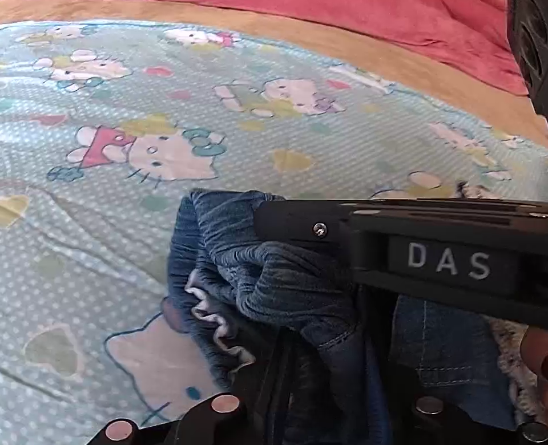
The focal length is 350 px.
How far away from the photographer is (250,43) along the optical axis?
445 millimetres

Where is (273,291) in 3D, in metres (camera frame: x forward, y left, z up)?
(0.113, 0.000, -0.022)

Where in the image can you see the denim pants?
(440, 340)

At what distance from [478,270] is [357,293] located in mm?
55

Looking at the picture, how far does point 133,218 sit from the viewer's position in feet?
0.668

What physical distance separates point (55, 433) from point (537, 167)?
60.7 cm

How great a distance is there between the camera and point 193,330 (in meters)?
0.146

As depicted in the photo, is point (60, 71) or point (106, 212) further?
point (60, 71)

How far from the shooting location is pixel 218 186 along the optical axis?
240 millimetres

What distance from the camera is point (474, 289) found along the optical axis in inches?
2.35

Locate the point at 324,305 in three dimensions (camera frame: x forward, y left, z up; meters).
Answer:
(0.109, -0.016, -0.026)

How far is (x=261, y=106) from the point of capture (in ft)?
1.075

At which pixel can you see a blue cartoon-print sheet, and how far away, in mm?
(40, 209), 189 mm

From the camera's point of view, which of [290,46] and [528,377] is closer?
[528,377]

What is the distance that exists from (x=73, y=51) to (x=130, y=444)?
45.0cm

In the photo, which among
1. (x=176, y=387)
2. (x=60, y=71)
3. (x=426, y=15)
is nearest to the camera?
(x=176, y=387)

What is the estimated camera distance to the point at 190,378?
0.145 m

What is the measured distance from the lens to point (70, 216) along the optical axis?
7.54 inches

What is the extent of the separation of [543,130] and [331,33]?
1.758ft
